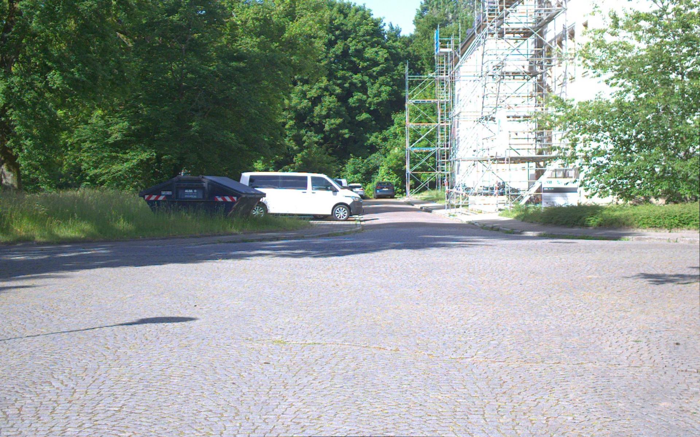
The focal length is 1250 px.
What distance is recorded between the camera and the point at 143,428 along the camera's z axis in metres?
7.62

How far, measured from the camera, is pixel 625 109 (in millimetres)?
37966

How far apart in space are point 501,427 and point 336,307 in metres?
6.79

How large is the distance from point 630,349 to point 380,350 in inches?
86.3

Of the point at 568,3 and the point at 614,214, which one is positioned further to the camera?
the point at 568,3

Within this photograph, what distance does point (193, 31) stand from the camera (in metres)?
68.2

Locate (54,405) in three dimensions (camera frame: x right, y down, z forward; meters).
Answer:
(-1.98, 1.29, 8.43)

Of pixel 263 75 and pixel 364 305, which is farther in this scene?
pixel 263 75

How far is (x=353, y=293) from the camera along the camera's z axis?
629 inches

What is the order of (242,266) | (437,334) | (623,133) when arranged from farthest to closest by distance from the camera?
(623,133)
(242,266)
(437,334)

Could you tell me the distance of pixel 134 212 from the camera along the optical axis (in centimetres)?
3488

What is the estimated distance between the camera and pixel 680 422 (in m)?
7.78

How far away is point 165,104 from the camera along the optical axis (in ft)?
214

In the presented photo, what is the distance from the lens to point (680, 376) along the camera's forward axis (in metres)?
9.57

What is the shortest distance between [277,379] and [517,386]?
177 centimetres

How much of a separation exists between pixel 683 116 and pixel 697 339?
89.4 ft

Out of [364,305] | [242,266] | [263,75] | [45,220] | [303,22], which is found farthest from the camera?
[303,22]

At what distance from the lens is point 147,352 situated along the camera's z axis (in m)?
10.6

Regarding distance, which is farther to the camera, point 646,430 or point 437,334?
point 437,334

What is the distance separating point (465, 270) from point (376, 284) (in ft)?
9.10

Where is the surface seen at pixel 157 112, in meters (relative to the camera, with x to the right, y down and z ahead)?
(-10.37, -5.52, 68.09)

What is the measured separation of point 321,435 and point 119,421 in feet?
4.41

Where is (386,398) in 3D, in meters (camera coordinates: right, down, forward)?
(0.26, 1.25, 8.52)
